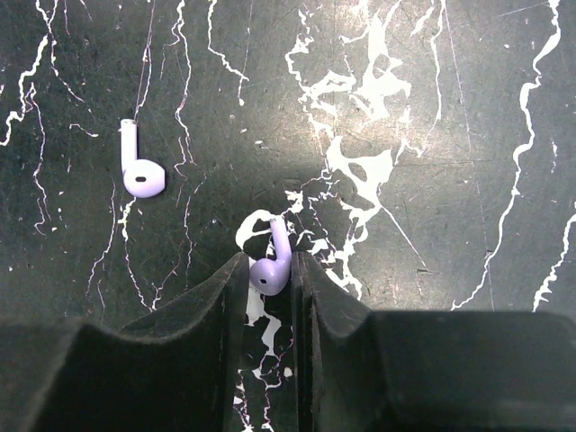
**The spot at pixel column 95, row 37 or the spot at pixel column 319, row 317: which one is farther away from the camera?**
spot at pixel column 95, row 37

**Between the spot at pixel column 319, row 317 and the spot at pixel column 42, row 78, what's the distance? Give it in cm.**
15.6

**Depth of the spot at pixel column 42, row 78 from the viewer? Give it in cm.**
15.0

